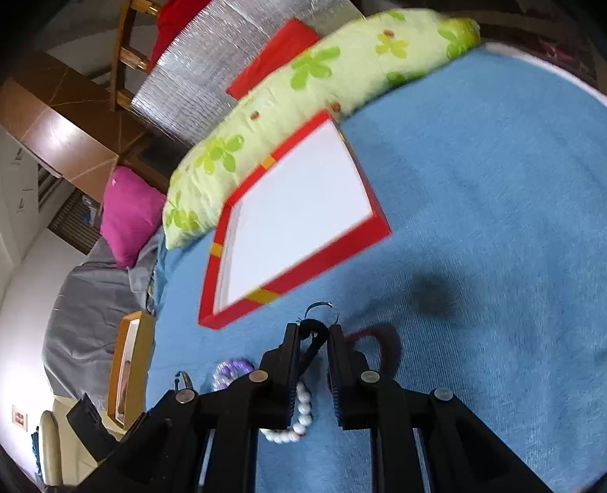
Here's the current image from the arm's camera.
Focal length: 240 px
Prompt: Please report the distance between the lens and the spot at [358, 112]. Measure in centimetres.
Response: Approximately 34.5 centimetres

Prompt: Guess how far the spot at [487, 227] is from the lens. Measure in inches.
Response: Approximately 5.1 inches

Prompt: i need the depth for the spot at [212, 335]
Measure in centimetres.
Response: Approximately 30.6 centimetres

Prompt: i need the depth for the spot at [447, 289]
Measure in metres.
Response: Approximately 0.132 metres

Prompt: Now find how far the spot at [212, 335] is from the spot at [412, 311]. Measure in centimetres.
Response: Approximately 27.2 centimetres

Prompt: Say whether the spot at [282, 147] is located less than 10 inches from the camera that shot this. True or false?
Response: False

